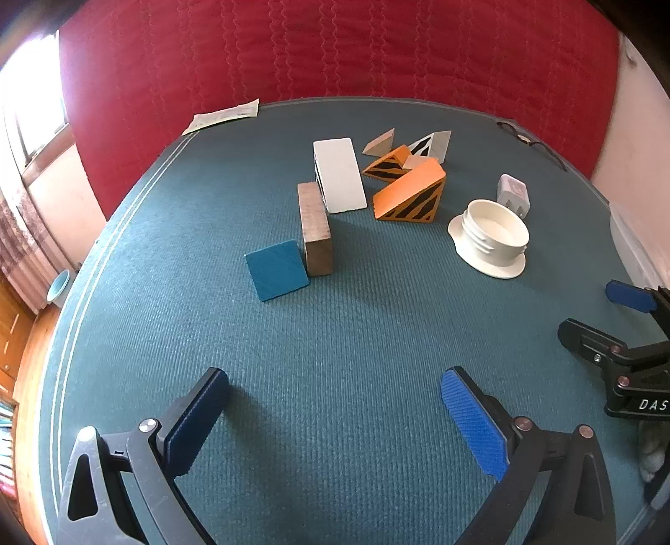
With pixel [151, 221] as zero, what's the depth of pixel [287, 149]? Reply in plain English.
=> By about 6.4 cm.
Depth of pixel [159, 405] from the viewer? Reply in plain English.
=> I'd say 10.3 cm.
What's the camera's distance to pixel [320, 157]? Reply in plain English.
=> I'd say 17.3 cm.
